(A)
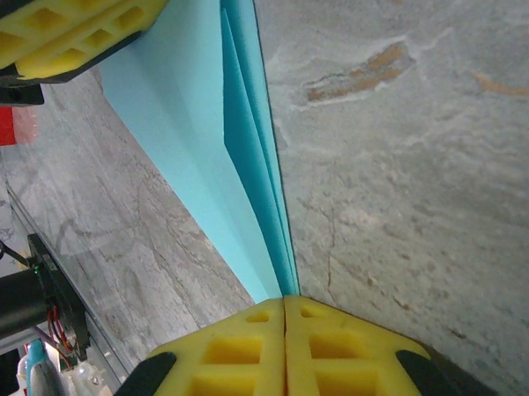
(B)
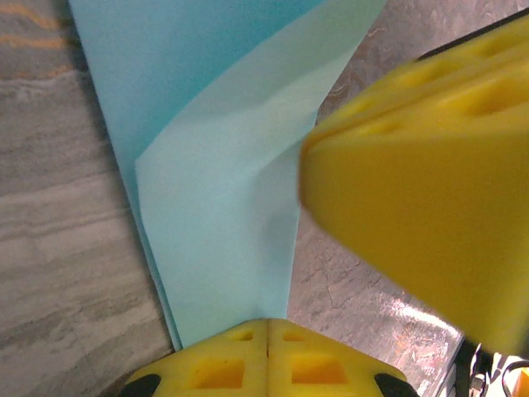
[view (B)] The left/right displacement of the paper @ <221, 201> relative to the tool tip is ten millimetres to the left.
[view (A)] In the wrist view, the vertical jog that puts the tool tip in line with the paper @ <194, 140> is thirty-seven millimetres up.
